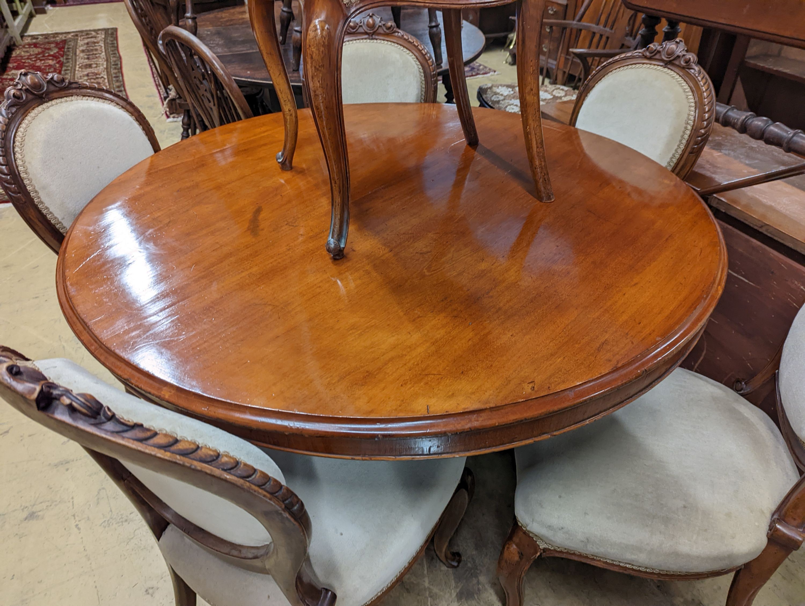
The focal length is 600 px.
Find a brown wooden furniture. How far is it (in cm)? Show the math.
Pixel: (405, 292)
Opposite edges: (57, 287), (724, 278)
Span in pixels = √((724 − 57)² + (287 − 278)²) = 667 px
Actual span ≈ 113.7 cm
Depth = focal length × actual span ÷ span in pixels = 600 × 113.7 ÷ 667 = 102.3 cm
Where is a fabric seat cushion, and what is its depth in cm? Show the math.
Pixel: (659, 480)
Opposite edges: (514, 501), (792, 463)
Span in pixels = √((792 − 514)² + (501 − 463)²) = 281 px
Actual span ≈ 51.8 cm
Depth = focal length × actual span ÷ span in pixels = 600 × 51.8 ÷ 281 = 110.6 cm
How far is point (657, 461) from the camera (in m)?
1.122
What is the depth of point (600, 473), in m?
1.115
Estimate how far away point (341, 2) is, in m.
0.954
